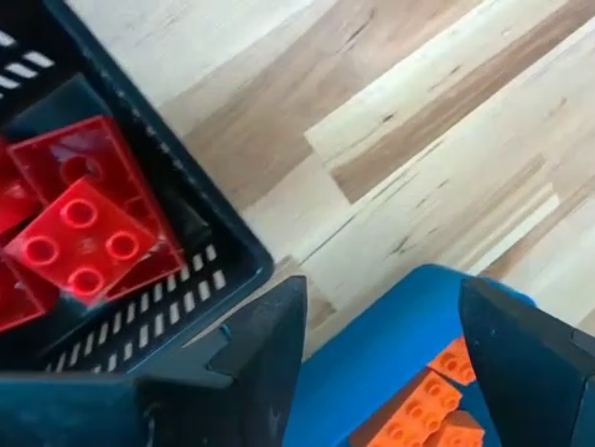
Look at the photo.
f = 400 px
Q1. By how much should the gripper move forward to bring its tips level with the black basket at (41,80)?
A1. Approximately 6.1 cm.

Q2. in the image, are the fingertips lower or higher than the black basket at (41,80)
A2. Lower.

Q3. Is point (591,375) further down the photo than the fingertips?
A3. Yes.

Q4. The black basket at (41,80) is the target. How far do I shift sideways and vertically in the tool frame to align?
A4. Left by 12.7 cm, up by 5.6 cm.

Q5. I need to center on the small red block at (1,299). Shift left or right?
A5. Left.

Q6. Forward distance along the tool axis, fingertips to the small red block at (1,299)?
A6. Approximately 3.3 cm.

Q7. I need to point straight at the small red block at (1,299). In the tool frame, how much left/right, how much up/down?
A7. Left by 14.1 cm, down by 2.1 cm.

